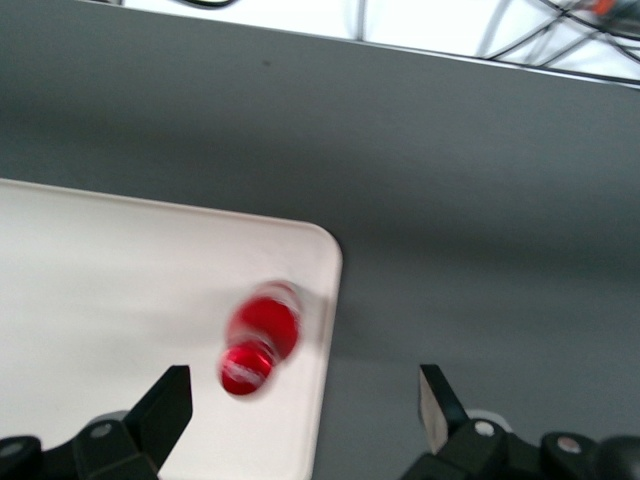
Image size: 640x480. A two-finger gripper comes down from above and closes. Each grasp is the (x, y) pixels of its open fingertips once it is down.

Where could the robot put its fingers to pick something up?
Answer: [[218, 311], [297, 383]]

